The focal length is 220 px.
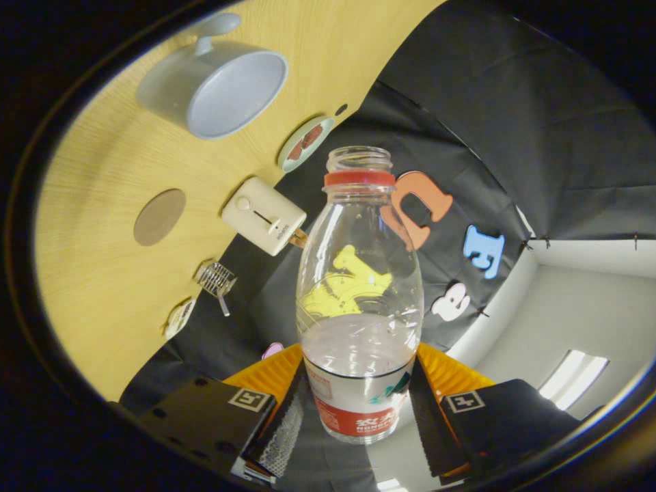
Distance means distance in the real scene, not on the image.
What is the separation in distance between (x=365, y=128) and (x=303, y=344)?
905mm

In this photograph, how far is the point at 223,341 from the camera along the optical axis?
0.849 metres

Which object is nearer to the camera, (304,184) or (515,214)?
(304,184)

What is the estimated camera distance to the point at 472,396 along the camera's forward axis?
53 mm

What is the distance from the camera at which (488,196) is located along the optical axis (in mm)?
944

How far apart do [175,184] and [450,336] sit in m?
1.503

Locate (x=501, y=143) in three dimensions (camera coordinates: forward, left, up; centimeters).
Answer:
(68.8, -76.0, 55.9)

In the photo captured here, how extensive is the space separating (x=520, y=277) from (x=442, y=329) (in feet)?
3.696

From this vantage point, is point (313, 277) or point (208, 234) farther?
point (208, 234)

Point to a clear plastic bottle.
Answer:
[359, 294]

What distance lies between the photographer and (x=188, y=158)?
236 millimetres

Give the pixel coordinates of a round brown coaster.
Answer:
(159, 216)

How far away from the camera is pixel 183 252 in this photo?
1.417 ft

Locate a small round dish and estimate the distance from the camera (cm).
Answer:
(305, 142), 54.4 cm

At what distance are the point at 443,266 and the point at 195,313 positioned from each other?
3.880ft

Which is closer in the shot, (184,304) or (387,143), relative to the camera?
(184,304)

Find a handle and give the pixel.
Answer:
(224,24)

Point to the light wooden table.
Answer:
(95, 273)

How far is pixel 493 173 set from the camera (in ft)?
2.915

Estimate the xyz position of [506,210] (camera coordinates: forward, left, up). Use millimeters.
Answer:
(985, -1016, 257)

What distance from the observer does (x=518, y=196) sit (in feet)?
2.931

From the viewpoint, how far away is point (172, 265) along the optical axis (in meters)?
0.404
